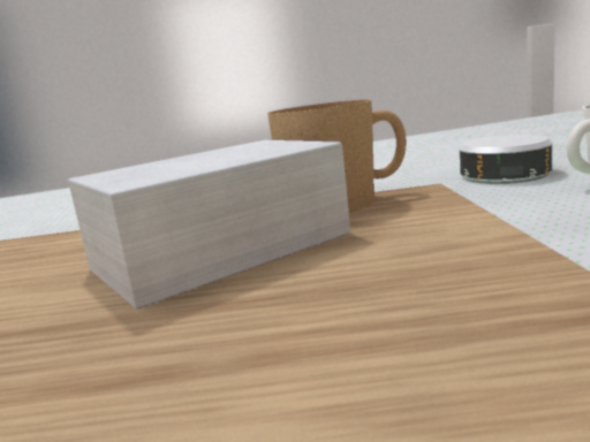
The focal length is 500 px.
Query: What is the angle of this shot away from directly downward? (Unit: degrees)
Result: 75
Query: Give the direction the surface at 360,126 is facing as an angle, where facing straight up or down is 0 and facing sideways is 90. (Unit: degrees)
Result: 88
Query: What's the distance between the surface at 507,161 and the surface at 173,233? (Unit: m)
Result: 0.319
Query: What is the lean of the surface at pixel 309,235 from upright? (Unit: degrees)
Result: 0
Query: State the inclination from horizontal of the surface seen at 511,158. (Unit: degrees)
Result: 89
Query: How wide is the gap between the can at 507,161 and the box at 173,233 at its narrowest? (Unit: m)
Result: 0.173
